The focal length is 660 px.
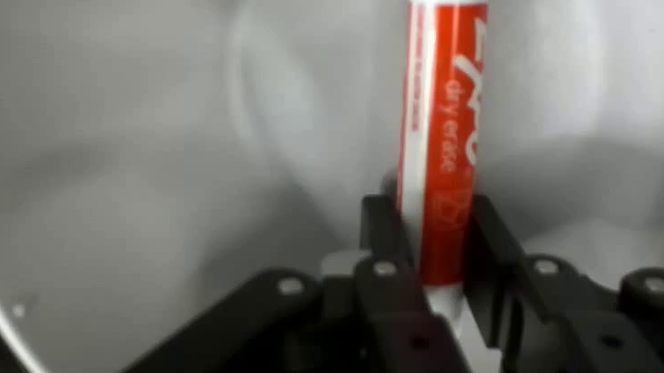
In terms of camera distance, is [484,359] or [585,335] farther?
[484,359]

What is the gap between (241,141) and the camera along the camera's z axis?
0.17m

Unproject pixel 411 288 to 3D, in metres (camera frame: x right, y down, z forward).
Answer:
(0.014, 0.019, 0.121)

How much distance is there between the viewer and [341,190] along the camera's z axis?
176 mm

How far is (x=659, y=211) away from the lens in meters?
0.16

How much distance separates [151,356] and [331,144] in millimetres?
86

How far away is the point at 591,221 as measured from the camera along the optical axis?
0.558 ft

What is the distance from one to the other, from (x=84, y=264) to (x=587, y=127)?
0.403ft

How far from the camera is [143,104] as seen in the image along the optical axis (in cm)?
14.7

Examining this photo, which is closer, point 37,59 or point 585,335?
point 585,335

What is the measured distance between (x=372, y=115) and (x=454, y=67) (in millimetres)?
34

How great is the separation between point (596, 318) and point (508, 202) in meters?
0.07

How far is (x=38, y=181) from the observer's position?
127 millimetres

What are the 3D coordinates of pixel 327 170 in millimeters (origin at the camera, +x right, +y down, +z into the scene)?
(-1, -4, 175)

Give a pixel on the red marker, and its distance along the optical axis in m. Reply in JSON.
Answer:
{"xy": [449, 66], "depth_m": 0.140}

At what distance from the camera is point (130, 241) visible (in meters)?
0.15

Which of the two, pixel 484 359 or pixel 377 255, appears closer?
pixel 377 255

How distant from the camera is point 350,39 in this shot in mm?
163
